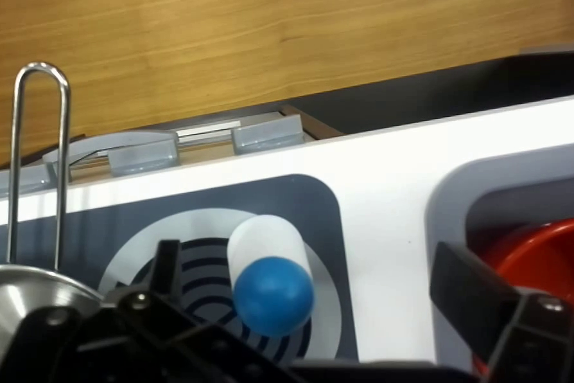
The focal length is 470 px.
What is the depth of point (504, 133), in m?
0.189
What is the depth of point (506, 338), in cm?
9.5
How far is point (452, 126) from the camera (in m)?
0.189
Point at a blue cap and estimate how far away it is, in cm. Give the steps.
Location: (274, 297)
Edge pixels: (273, 256), (273, 337)
Apparent size = 337 - 256 = 81 px
Physical size ~ 2.7 cm
Distance = focal length * physical size / apparent size = 470 * 2.7 / 81 = 15.7 cm
